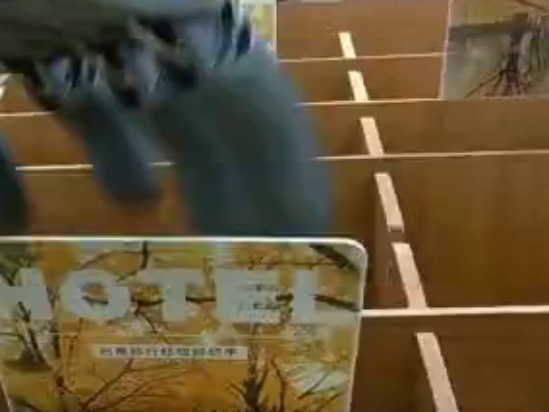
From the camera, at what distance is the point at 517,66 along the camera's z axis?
0.174 metres

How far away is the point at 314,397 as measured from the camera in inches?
4.16

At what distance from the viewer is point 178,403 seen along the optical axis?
0.107 metres

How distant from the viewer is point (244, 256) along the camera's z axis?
0.090 metres

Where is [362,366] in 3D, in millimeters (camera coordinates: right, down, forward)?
(12, 24, 125)

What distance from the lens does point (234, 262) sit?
0.298ft

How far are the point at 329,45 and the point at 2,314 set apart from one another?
0.430 ft

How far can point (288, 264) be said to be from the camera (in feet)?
0.298

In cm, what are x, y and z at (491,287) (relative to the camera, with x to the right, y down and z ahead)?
(4.0, 1.6, 16.4)

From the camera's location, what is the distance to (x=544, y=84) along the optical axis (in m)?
0.176

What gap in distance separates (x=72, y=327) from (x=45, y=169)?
0.067m

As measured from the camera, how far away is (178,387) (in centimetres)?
10.4

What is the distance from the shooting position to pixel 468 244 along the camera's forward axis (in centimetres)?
16.2

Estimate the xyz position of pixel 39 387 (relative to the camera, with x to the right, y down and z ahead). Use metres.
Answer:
(-0.031, 0.024, 0.104)
